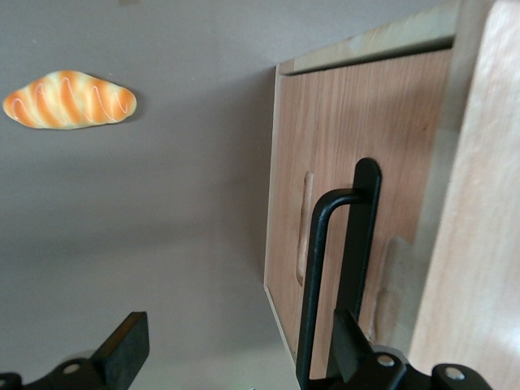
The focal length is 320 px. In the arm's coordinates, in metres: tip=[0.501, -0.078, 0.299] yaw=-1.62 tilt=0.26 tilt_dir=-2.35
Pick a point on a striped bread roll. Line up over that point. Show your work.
Striped bread roll: pixel (69, 98)
Spot straight below the gripper: (210, 168)
Gap right in the picture ≈ -0.151 m
Gap up in the picture ≈ 0.096 m
Picture right, in the arm's axes = (cos(yaw), sin(yaw)) = (cos(-1.62), sin(-1.62)) = (-0.049, -0.999)
Picture up, in the arm's axes = (-sin(yaw), cos(yaw)) = (0.999, -0.049)
Move = gap right * picture right + gap up * picture up = -0.151 * (-0.049, -0.999) + 0.096 * (0.999, -0.049) = (0.103, 0.146) m
Target = tip + move = (0.501, -0.078) + (0.103, 0.146) = (0.604, 0.068) m
Length of the move = sqrt(0.103^2 + 0.146^2) = 0.179 m
Lined up already (within 0.02 m)? 0.179 >= 0.02, so no
